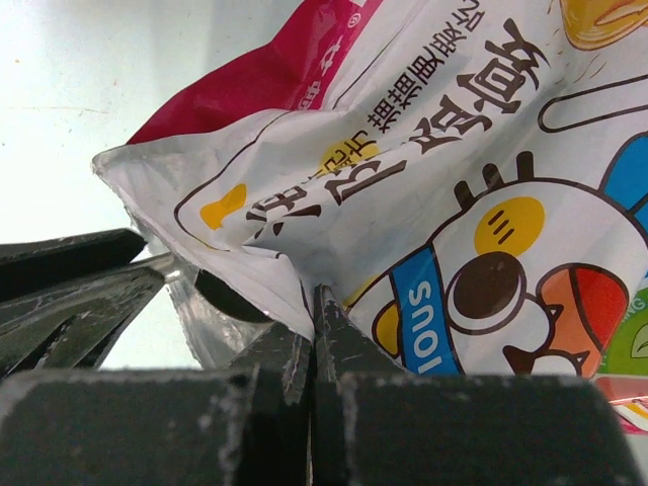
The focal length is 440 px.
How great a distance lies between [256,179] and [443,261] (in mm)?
89

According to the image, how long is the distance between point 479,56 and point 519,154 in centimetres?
5.1

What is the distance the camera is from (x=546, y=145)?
199 mm

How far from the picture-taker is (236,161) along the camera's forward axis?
17.9 cm

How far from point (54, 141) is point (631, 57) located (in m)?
0.425

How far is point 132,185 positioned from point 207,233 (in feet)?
0.116

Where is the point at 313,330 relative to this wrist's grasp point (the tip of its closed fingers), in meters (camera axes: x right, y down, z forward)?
(0.001, 0.003, -0.047)

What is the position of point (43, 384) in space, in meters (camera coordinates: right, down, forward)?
(-0.022, 0.011, 0.034)

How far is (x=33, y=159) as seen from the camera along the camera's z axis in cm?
39.5

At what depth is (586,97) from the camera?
0.654 feet

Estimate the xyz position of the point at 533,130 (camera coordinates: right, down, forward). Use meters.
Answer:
(0.097, -0.052, 0.203)

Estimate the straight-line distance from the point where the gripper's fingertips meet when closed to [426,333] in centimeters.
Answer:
6.5

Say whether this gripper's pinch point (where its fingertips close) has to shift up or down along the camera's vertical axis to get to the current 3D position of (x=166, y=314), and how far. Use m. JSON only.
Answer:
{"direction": "down", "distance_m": 0.045}

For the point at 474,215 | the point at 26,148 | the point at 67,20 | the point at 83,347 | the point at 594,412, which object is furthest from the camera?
the point at 26,148

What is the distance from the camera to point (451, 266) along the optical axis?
192 millimetres

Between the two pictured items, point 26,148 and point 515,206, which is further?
point 26,148

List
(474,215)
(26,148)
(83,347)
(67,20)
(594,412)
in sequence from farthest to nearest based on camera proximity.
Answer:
(26,148)
(67,20)
(474,215)
(83,347)
(594,412)

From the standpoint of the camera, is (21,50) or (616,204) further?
(21,50)

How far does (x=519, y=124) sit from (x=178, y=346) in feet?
1.052

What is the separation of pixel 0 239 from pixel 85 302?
1.144 ft

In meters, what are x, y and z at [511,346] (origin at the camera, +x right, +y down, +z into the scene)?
(0.077, 0.043, 0.179)

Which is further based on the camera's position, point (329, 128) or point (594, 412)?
point (329, 128)

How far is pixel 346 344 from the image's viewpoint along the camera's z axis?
9.3 centimetres

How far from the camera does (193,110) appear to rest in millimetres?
190

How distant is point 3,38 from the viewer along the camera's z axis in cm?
38.3

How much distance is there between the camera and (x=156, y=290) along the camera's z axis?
0.190m

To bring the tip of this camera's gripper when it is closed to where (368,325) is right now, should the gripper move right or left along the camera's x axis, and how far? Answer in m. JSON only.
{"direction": "right", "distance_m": 0.022}
